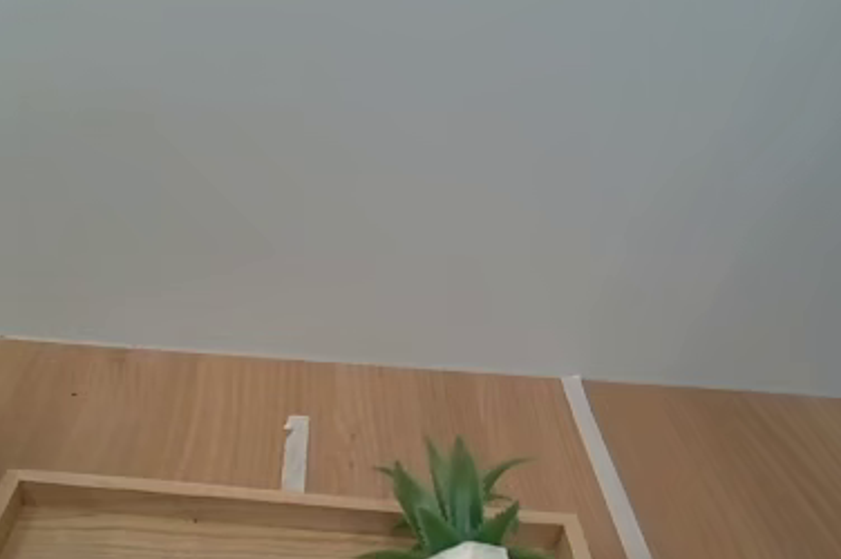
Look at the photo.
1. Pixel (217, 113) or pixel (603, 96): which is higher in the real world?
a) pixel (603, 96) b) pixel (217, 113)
a)
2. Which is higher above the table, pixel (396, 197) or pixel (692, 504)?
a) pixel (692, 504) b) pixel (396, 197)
b)
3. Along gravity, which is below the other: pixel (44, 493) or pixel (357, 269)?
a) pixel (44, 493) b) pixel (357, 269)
a)
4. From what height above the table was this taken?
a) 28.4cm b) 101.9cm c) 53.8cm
a)
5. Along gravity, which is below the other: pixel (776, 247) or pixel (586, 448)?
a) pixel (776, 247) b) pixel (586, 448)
b)
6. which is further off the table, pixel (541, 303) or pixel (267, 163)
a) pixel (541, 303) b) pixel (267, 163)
b)
